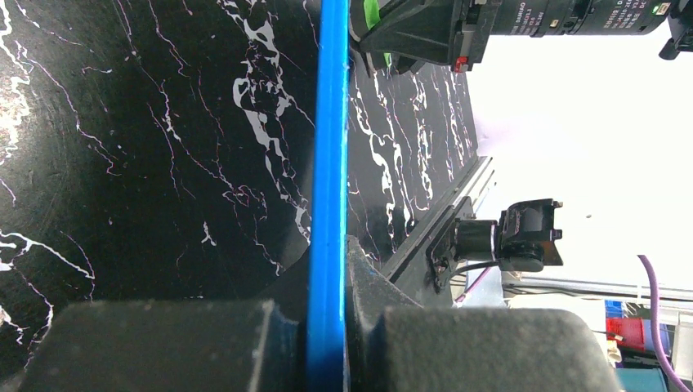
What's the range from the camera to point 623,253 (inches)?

Roughly 27.3in

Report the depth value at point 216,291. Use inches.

Roughly 8.5in

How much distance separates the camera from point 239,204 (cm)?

Roughly 23.3cm

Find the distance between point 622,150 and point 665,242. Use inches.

Roughly 7.8in

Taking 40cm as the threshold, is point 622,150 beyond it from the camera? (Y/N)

Y

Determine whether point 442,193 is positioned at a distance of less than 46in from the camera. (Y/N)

Y

